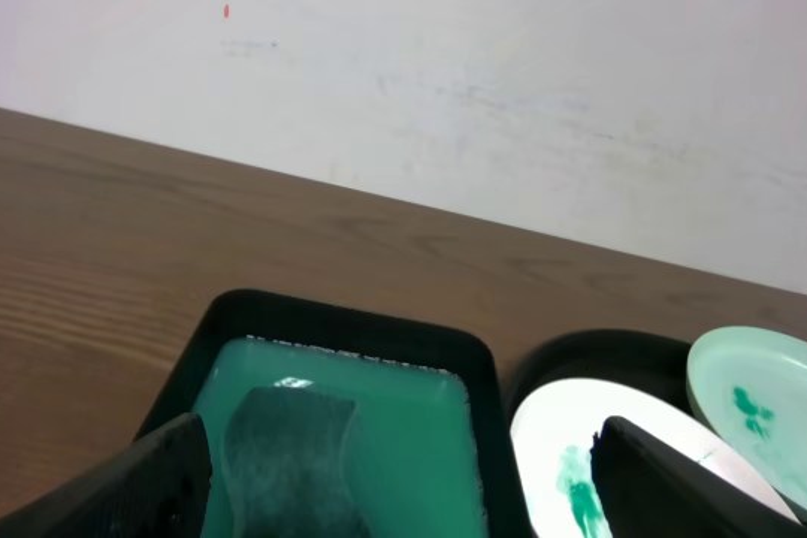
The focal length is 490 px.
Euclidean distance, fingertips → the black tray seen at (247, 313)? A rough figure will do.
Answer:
0.26 m
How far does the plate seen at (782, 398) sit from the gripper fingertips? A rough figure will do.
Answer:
0.44 m
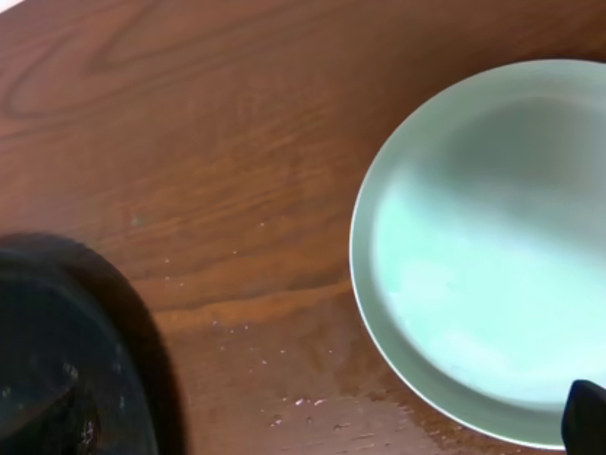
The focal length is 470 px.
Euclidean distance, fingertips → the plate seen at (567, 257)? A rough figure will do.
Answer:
0.19 m
